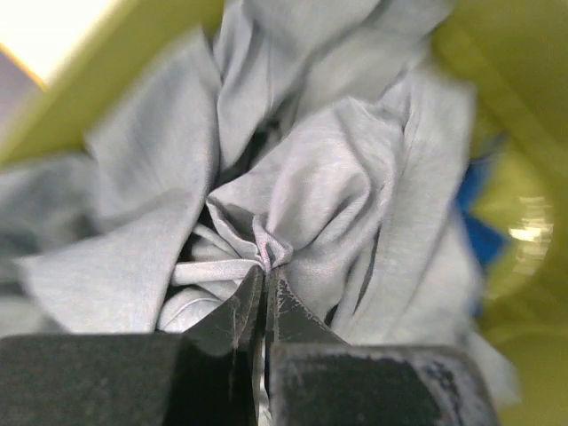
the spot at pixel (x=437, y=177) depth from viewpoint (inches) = 7.3
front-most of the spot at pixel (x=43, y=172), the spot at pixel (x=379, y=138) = spot at pixel (x=379, y=138)
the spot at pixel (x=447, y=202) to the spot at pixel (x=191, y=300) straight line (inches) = 5.6
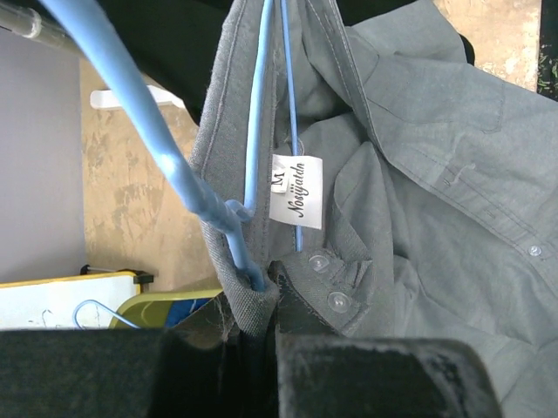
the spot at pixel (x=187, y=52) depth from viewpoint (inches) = 16.0
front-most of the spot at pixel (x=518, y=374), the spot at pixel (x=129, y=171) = spot at pixel (x=518, y=374)
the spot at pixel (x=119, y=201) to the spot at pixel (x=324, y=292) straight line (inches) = 20.5
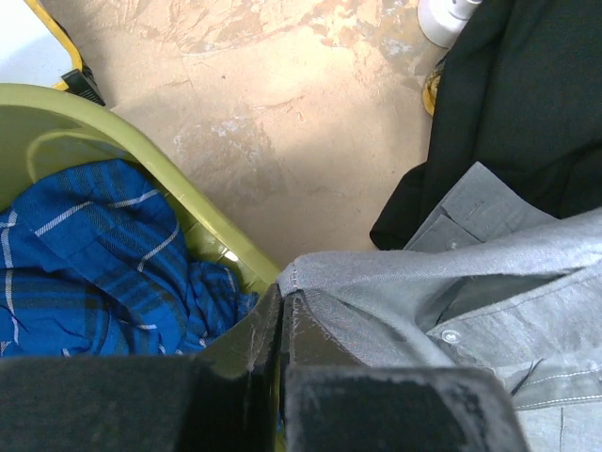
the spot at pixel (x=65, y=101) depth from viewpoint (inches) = 5.5
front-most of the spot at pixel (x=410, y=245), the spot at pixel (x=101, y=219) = spot at pixel (x=101, y=219)
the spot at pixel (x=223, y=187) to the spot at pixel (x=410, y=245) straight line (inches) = 6.6
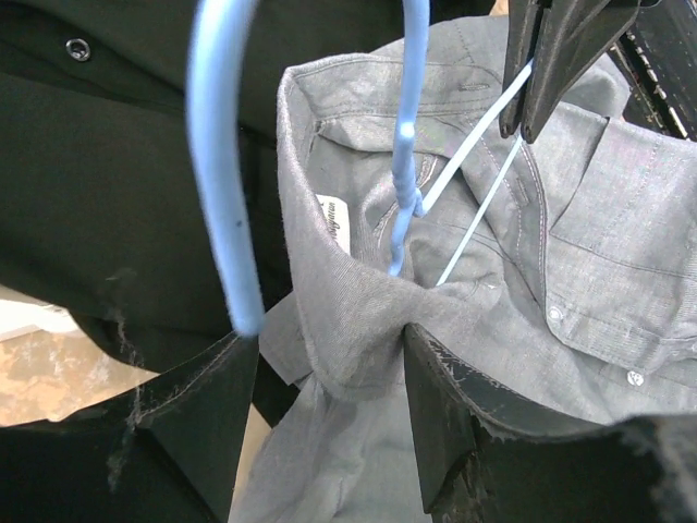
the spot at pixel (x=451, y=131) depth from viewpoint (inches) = 10.4
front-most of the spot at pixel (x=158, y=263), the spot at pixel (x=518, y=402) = spot at pixel (x=518, y=402)
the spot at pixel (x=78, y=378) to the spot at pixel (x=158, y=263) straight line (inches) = 5.4
